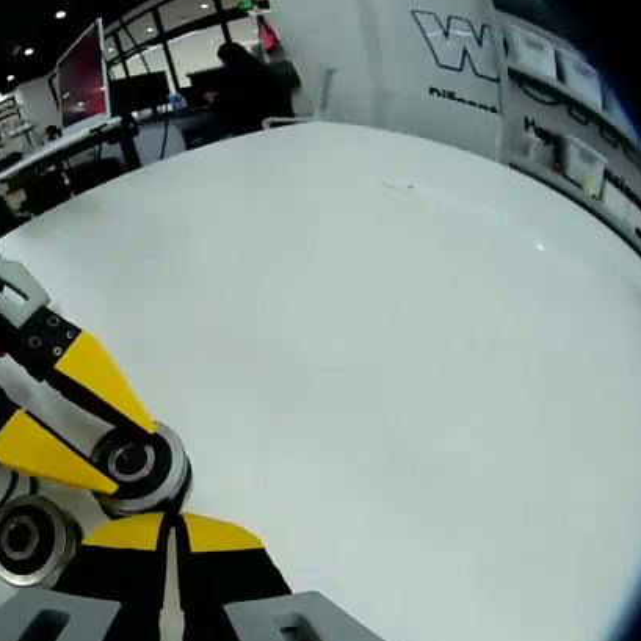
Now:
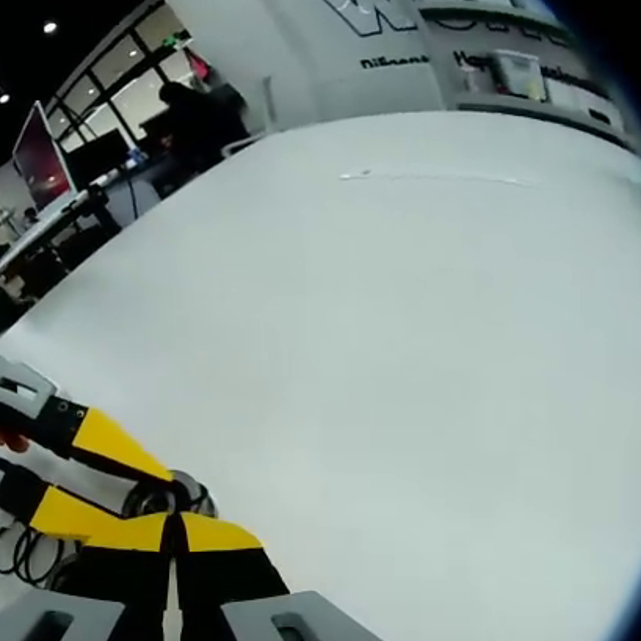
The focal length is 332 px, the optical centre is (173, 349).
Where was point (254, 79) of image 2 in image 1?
[318, 66]
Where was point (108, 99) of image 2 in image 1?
[165, 42]
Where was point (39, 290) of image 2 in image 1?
[39, 208]
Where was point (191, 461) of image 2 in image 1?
[175, 415]
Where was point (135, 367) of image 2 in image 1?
[134, 302]
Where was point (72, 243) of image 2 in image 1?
[86, 169]
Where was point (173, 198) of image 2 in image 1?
[205, 149]
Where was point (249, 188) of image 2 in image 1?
[288, 163]
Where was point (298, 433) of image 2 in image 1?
[300, 417]
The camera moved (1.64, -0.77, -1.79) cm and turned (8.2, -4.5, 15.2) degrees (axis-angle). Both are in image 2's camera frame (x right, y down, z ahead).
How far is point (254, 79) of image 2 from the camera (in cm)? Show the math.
Match in image 1: (318, 66)
Lens distortion: too large to triangulate
Depth ~ 152.7 cm
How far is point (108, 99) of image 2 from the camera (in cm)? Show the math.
Match in image 1: (165, 42)
Lens distortion: too large to triangulate
Depth ~ 292.1 cm
